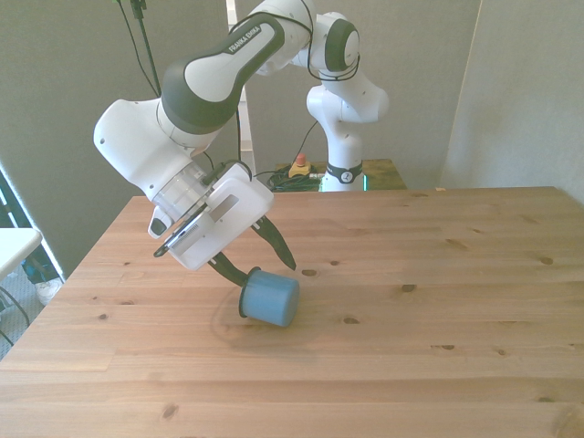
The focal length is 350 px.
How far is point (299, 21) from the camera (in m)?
0.67
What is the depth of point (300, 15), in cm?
67.0
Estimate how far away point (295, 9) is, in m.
0.66
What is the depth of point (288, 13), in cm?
64.2
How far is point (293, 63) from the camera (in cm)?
80.1
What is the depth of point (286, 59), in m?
0.80
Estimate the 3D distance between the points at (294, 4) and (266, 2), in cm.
5.6
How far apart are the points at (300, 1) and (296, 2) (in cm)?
1.7
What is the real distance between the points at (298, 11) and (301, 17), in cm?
1.3
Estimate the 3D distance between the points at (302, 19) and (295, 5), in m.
0.03
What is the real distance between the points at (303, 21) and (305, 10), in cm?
2.3
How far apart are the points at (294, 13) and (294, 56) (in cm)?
12.4
